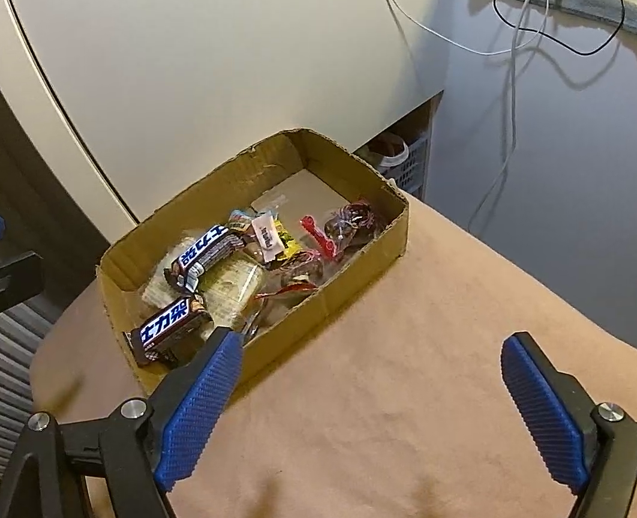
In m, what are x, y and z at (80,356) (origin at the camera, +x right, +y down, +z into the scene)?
(-0.256, 0.106, 0.326)

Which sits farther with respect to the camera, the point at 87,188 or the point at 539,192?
the point at 539,192

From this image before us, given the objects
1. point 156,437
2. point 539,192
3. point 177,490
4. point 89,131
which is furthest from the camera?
point 539,192

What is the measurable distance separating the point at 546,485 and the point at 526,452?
0.114 ft

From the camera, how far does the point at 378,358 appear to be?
29.0 centimetres

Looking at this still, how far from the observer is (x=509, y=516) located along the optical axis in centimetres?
20.1

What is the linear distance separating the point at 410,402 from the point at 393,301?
90 millimetres

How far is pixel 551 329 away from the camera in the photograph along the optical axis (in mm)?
272

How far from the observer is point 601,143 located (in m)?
0.468

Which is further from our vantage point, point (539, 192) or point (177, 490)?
point (539, 192)

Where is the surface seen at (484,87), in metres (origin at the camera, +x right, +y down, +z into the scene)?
(0.312, -0.327, 0.601)

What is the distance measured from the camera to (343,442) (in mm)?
259

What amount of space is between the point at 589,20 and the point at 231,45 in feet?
1.659

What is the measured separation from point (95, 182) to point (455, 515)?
1.423 ft

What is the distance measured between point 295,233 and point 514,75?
0.500 m

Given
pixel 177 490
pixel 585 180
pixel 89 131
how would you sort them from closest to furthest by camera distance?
pixel 177 490
pixel 89 131
pixel 585 180

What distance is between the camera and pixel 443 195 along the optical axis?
3.000ft

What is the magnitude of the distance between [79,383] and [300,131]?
1.154 feet

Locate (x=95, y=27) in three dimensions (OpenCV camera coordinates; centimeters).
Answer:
(-20.4, -19.2, 23.2)

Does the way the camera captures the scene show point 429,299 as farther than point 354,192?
No

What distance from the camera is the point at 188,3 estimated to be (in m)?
0.277

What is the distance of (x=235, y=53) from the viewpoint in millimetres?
352

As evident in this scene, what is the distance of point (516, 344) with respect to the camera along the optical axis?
94mm
